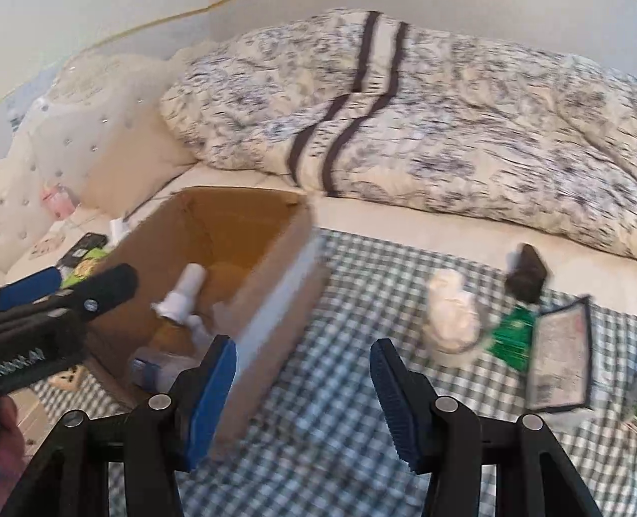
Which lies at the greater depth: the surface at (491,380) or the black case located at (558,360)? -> surface at (491,380)
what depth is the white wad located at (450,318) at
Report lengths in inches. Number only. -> 12.0
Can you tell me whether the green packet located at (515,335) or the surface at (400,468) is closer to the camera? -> surface at (400,468)
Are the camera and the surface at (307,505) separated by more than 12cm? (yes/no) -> yes
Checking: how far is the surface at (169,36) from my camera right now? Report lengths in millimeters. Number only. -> 1118
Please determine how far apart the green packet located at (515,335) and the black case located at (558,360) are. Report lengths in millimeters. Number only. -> 70
